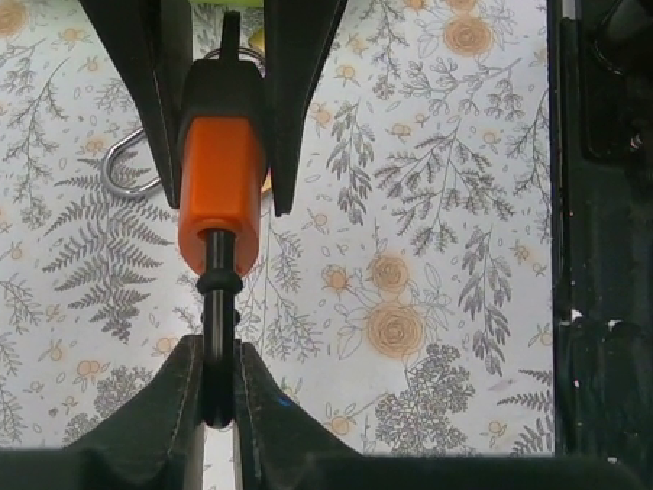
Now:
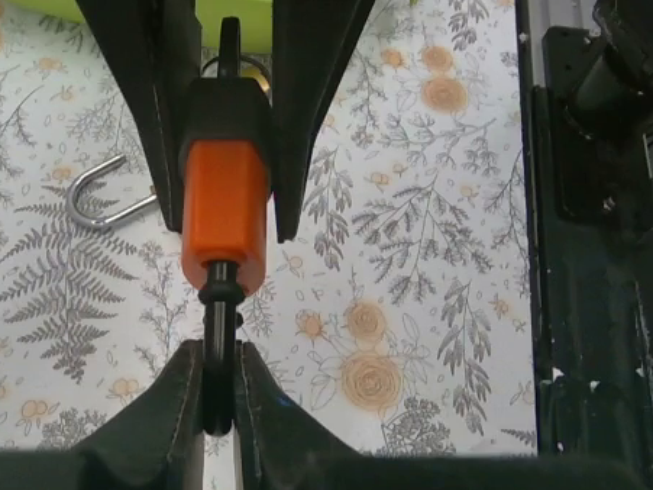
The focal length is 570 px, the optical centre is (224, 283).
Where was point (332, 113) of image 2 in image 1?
[352, 67]
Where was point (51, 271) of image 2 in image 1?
[93, 241]
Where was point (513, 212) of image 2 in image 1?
[536, 156]
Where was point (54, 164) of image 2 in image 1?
[86, 137]
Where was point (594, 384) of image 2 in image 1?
[612, 324]
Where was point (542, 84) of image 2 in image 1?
[571, 16]
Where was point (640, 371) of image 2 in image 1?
out of view
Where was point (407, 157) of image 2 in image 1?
[429, 106]
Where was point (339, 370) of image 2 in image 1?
[364, 320]
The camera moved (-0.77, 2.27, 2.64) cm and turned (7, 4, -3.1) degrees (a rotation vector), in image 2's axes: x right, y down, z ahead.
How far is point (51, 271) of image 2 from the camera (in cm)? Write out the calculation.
In image 1: (93, 241)
Lens distortion: small
Corrected for the turn = (93, 241) rotated by (-7, -4, 3.1) degrees = (51, 302)
Parallax in y = 302 - 271 = 31 px
Pixels from centre = 302 - 283 = 19 px
Depth = (focal length * move down - pixels from centre * move ahead) / parallax = (570 * 2.27 - 19 * 2.64) / 31 = (1293.9 - 50.16) / 31 = 1243.74 / 31 = 40.1 cm
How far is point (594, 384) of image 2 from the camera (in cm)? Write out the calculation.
In image 1: (612, 324)
Lens distortion: small
Corrected for the turn = (612, 324) rotated by (-7, -4, 3.1) degrees = (558, 411)
Parallax in x = 558 - 594 = -36 px
Pixels from centre = 558 - 224 = 334 px
Depth = (focal length * move right - pixels from centre * move ahead) / parallax = (570 * (-0.77) - 334 * 2.64) / (-36) = (-438.9 - 881.76) / (-36) = -1320.66 / (-36) = 36.7 cm
